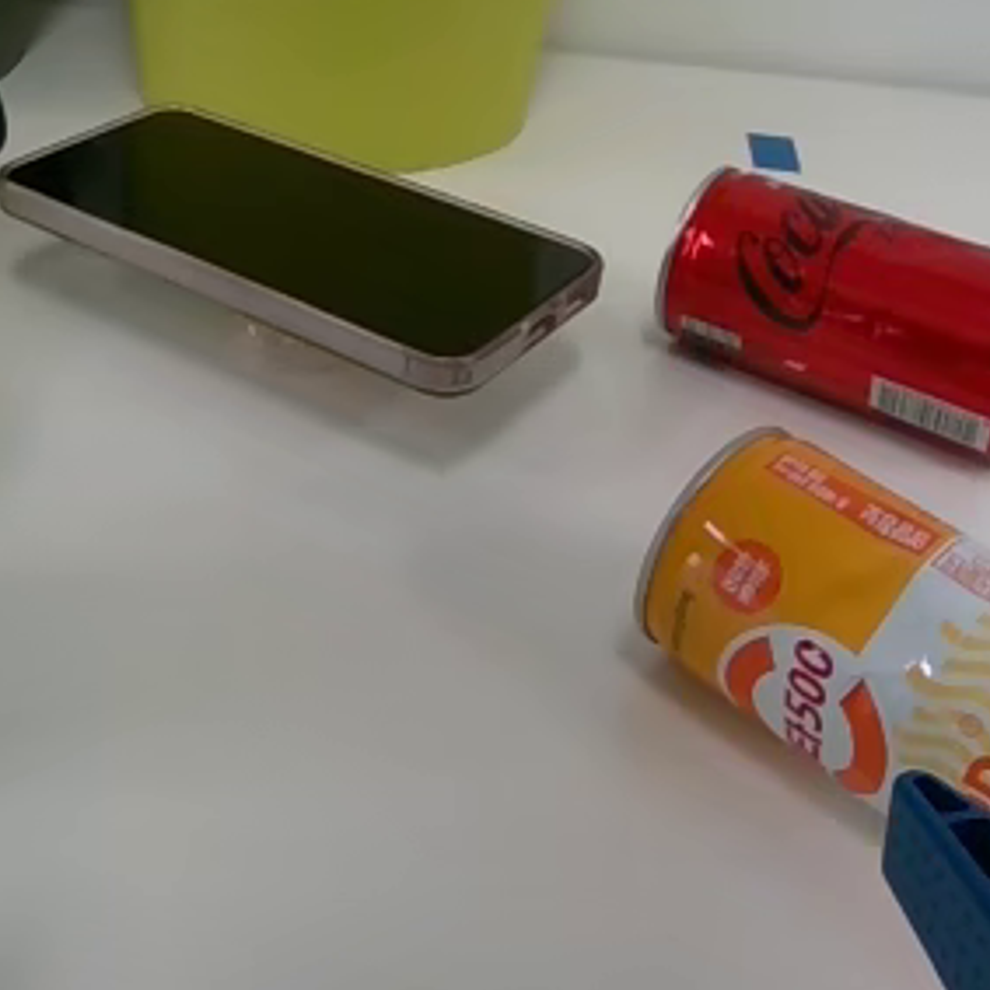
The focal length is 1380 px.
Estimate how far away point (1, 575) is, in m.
0.30
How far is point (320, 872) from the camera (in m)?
0.24
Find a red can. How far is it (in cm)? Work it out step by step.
Position in the image: (981, 351)
Edge pixels: (836, 401), (904, 221)
Size in the image = sqrt((904 - 836)^2 + (401 - 221)^2) = 192 px
True size ≈ 5.1 cm
Depth = focal length * true size / size in the image = 1380 * 5.1 / 192 = 36.7 cm
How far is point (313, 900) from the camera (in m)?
0.24
